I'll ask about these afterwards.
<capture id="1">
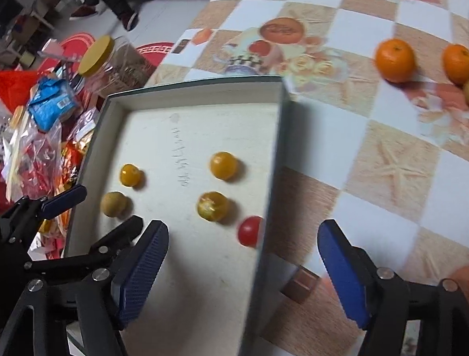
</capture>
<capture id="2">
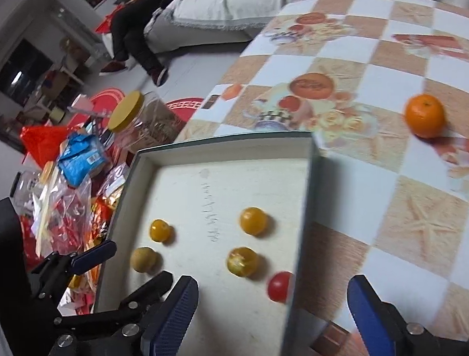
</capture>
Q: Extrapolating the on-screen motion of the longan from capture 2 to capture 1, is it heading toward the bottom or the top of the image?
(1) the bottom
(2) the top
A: (2)
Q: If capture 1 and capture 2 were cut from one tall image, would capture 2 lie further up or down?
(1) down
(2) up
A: (2)
